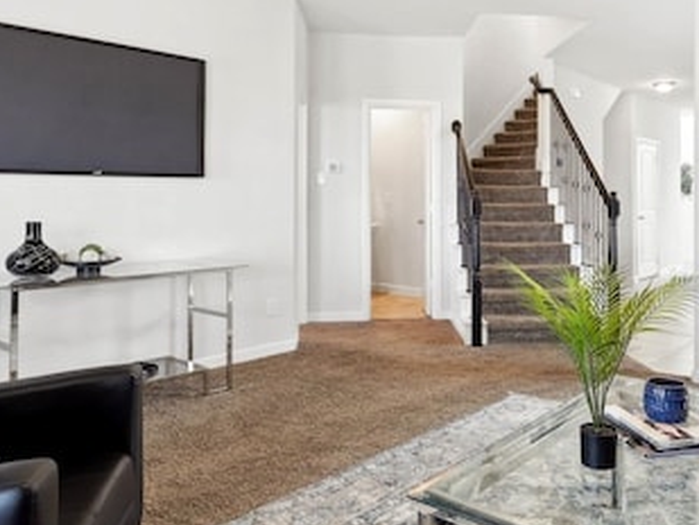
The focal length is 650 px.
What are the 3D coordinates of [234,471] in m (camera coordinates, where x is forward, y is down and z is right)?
(2.96, 0.86, -0.46)

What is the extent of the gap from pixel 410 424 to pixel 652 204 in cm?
724

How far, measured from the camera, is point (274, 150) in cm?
487

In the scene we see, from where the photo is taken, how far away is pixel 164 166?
14.1 feet

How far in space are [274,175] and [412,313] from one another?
93.2 inches

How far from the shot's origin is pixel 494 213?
20.9 feet

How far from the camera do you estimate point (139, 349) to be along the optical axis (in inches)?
170

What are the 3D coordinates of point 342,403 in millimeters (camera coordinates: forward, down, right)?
(3785, 773, -10)

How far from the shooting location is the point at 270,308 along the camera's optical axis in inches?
194

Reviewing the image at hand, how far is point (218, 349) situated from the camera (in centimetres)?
469

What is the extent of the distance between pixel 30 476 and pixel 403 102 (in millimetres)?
5195

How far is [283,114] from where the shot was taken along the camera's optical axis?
489cm

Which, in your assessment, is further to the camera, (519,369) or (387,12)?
(387,12)

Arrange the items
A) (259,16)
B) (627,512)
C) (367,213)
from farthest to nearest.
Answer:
(367,213) > (259,16) > (627,512)

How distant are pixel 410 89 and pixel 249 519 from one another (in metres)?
4.44

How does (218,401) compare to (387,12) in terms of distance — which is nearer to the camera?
(218,401)

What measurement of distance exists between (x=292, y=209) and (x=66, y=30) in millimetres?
1913

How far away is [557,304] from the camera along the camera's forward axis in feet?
5.77

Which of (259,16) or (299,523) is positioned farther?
(259,16)

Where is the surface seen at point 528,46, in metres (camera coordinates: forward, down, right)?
(6.91, -2.46, 2.04)

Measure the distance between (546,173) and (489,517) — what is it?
226 inches

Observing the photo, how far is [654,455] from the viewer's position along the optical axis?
180 cm

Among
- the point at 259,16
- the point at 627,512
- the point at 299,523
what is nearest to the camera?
the point at 627,512
